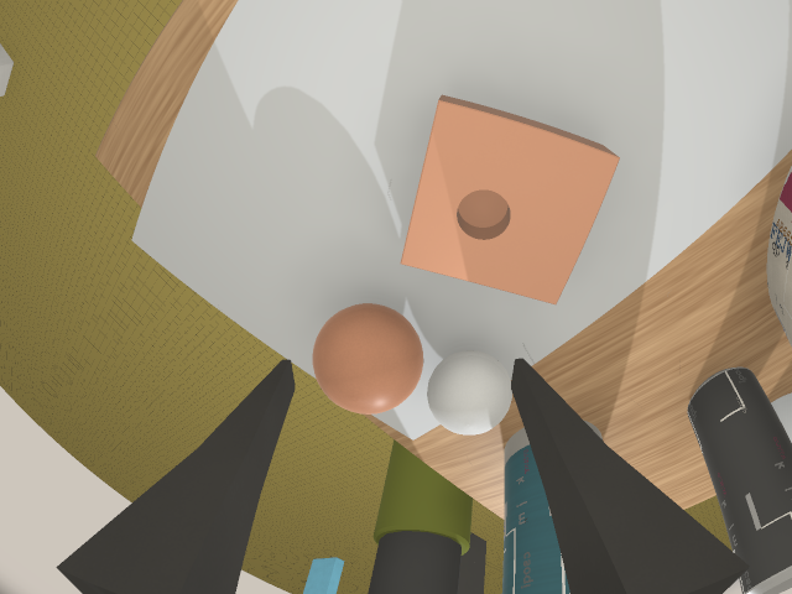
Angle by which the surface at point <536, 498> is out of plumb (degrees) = 0°
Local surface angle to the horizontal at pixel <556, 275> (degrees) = 0°
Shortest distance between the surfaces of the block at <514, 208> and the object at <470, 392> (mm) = 40 millimeters
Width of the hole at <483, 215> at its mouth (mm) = 20 millimeters
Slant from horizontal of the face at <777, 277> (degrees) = 79°
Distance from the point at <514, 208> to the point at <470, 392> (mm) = 83 millimeters
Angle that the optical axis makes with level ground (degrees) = 55°
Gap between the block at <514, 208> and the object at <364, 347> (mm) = 25 millimeters
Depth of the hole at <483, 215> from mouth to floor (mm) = 11 millimeters
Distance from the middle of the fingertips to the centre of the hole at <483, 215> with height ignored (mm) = 53 millimeters
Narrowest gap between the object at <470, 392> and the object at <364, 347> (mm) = 7 millimeters
